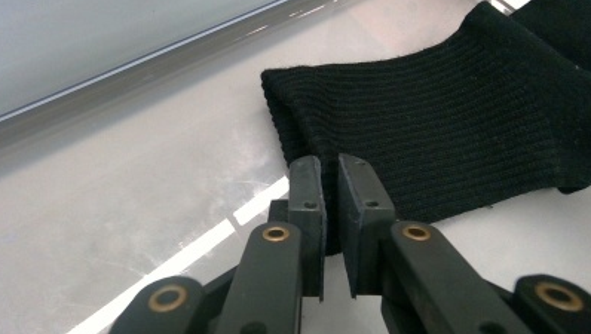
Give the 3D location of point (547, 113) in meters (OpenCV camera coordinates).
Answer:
(0.086, -0.018, 0.109)

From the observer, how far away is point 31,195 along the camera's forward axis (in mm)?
109

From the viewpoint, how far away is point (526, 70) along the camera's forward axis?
0.115m

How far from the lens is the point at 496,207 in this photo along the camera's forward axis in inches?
4.94

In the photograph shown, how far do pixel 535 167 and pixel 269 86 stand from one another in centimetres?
9.4

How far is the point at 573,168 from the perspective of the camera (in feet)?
0.349

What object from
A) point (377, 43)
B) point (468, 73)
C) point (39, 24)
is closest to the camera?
point (39, 24)

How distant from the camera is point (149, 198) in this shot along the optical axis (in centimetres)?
11.3

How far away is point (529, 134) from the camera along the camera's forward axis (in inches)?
4.33

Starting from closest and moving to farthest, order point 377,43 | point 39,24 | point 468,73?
point 39,24
point 468,73
point 377,43

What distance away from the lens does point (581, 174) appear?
10.6cm

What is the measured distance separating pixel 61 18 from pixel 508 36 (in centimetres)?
15.6

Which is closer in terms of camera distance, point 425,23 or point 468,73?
point 468,73

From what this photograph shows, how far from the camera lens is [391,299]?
0.066m

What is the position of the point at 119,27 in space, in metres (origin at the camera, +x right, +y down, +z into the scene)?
(-0.065, -0.052, 0.117)

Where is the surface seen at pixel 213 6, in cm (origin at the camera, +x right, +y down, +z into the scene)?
(-3.5, -6.9, 13.7)

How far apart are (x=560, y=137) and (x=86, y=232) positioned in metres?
0.161

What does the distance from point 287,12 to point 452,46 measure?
0.079 meters

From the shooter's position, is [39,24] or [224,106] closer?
[39,24]

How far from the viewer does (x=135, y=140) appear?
12.2 centimetres

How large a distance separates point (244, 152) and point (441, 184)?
0.072 meters

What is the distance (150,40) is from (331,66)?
0.247 feet
